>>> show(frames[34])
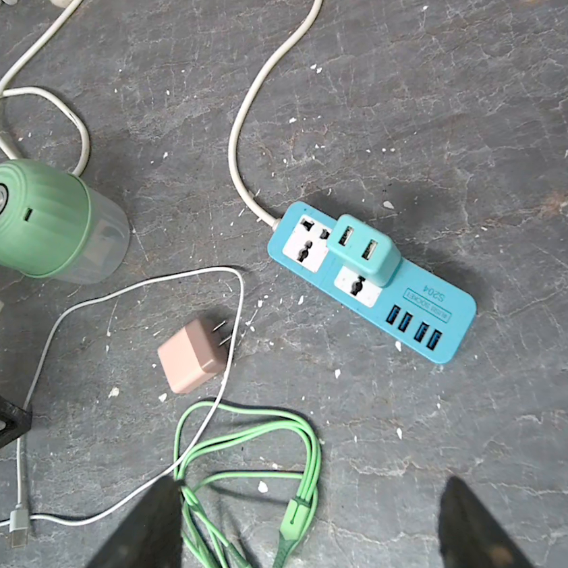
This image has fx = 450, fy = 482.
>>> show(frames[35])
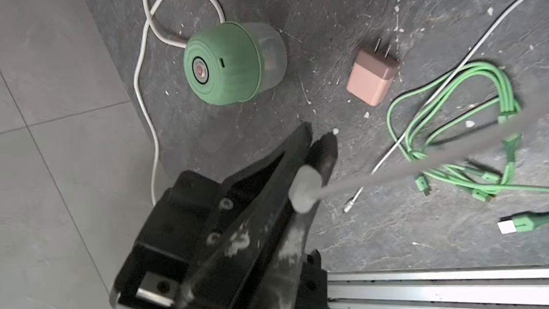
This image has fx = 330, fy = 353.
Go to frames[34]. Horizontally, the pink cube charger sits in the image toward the left.
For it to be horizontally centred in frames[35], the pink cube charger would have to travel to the left.
